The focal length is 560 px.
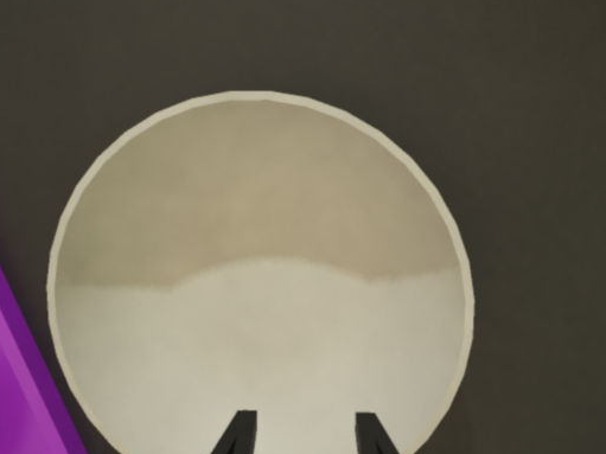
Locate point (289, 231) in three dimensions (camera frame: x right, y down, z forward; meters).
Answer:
(-0.006, 0.002, 0.241)

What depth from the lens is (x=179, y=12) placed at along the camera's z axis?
9.29 inches

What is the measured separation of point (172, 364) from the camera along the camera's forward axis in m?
0.248

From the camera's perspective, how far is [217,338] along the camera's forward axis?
25.1cm

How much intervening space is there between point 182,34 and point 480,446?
220 mm

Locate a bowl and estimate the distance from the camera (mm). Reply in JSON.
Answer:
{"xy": [259, 293], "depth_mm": 246}

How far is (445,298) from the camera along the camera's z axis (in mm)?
214

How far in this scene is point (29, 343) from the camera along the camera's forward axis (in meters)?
0.260

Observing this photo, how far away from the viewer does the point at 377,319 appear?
0.239 m

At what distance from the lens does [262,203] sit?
0.240 meters

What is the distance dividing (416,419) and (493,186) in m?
0.098

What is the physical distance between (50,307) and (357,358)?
4.97 inches

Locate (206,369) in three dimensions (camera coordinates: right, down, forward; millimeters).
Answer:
(-43, 63, 251)

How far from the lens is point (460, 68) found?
0.749ft

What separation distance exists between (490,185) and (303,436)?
131 millimetres
